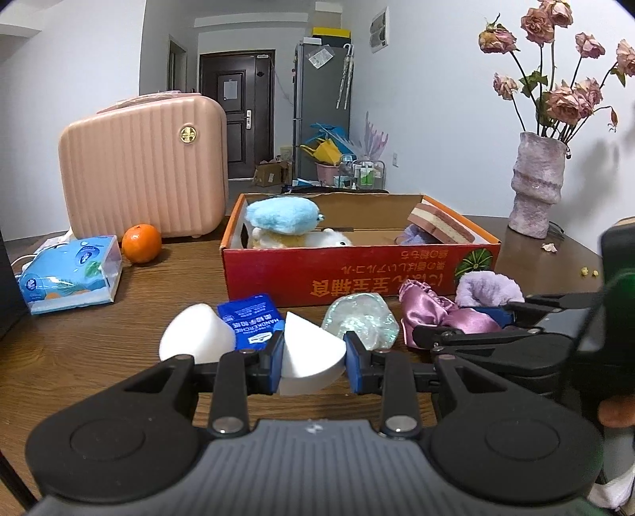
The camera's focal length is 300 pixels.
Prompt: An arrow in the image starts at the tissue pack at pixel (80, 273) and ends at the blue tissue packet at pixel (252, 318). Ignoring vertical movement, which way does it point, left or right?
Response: Right

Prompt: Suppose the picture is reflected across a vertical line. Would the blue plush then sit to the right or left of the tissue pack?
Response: Left

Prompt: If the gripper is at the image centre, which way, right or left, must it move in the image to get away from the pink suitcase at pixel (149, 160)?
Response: Right

